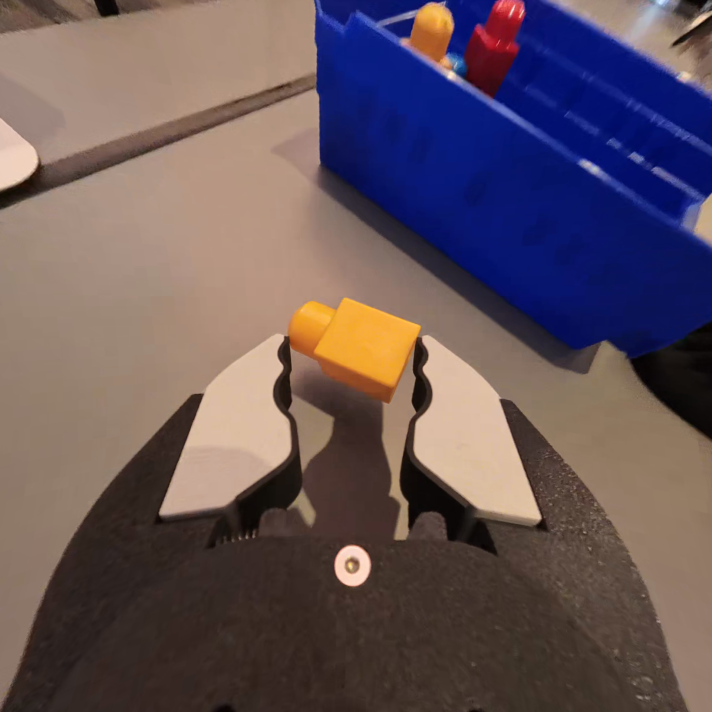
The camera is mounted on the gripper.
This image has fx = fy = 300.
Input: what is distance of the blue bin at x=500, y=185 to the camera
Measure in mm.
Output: It's about 178 mm away.
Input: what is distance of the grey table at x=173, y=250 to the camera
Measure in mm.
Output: It's about 198 mm away.
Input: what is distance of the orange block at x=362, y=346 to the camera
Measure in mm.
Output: It's about 129 mm away.
